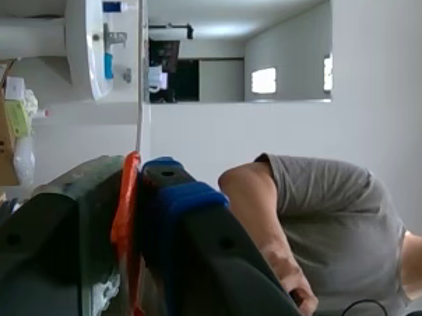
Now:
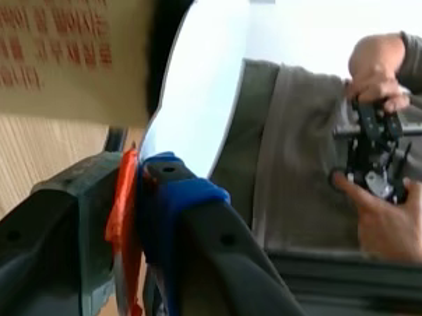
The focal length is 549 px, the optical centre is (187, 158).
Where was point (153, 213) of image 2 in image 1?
on the gripper
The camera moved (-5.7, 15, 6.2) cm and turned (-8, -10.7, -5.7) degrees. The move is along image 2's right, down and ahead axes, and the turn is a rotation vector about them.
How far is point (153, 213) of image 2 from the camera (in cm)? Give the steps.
Same point in image 1: it moves with the camera, so can't triangulate
Depth ≈ 9.7 cm
